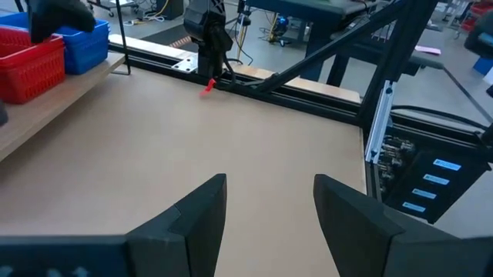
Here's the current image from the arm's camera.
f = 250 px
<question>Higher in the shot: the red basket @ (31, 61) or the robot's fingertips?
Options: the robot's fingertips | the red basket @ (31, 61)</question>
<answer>the red basket @ (31, 61)</answer>
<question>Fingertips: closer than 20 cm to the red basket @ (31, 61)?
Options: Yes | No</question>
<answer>No</answer>
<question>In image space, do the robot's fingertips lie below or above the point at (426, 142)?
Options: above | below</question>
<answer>below</answer>
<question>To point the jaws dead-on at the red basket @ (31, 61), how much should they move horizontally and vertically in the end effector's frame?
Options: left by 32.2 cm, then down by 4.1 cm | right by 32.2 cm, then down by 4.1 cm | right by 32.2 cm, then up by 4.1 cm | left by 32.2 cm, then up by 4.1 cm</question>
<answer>left by 32.2 cm, then up by 4.1 cm</answer>
